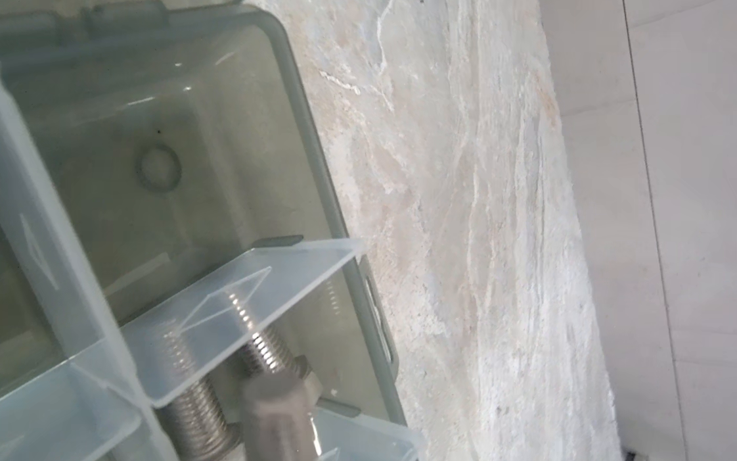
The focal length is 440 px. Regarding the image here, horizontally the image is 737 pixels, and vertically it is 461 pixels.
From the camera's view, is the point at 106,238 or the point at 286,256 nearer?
the point at 106,238

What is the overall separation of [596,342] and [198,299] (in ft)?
1.522

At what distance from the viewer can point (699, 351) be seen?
485mm

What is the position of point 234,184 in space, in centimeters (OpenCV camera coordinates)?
(-5.0, -1.5, 15.6)

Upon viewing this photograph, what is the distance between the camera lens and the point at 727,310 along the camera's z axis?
0.457 m

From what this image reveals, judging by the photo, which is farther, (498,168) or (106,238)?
(498,168)

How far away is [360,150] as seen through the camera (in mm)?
213

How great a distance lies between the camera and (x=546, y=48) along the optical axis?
1.351ft

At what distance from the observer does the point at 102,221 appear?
0.119m

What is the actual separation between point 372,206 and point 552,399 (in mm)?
263

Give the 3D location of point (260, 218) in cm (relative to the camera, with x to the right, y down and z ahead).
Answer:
(-4.2, -0.4, 16.3)

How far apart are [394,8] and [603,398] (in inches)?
17.35

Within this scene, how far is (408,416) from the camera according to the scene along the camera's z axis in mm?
235

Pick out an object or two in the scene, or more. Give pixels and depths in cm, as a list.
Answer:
- case [212,107]: 15.0 cm

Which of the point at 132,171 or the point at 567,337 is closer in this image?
the point at 132,171

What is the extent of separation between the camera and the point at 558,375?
0.400 metres

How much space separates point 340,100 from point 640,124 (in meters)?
0.335

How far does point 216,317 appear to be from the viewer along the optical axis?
11.2 centimetres
